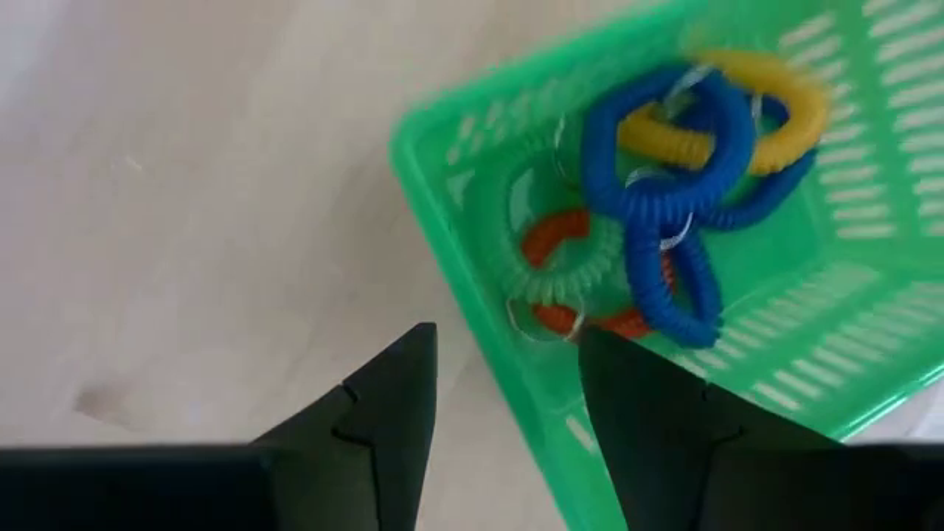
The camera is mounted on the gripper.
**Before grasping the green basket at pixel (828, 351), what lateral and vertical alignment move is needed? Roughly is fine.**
right 4 inches and down 1 inch

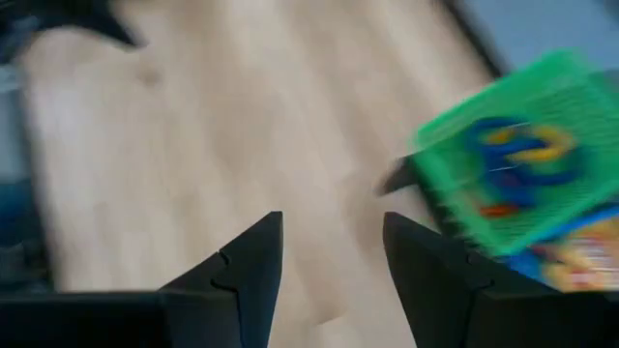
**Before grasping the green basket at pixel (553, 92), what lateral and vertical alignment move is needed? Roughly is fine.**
right 9 inches and up 1 inch

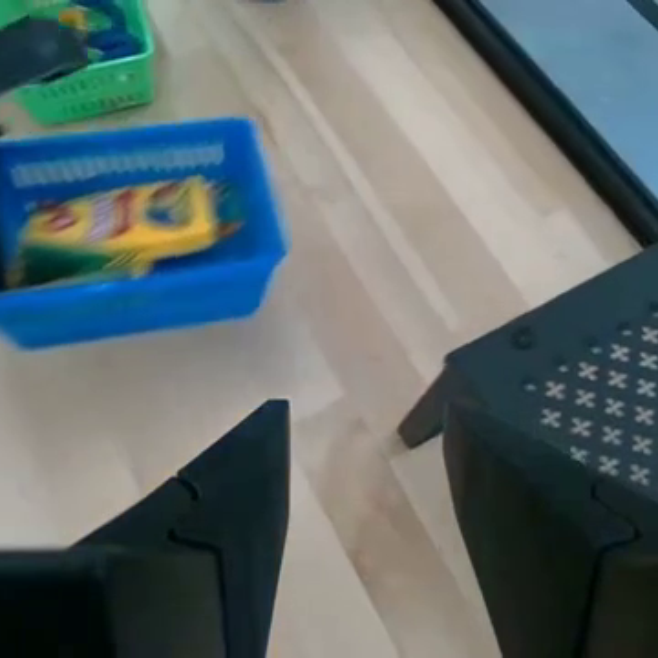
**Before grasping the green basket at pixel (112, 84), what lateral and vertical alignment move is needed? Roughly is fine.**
left 6 inches and up 3 inches

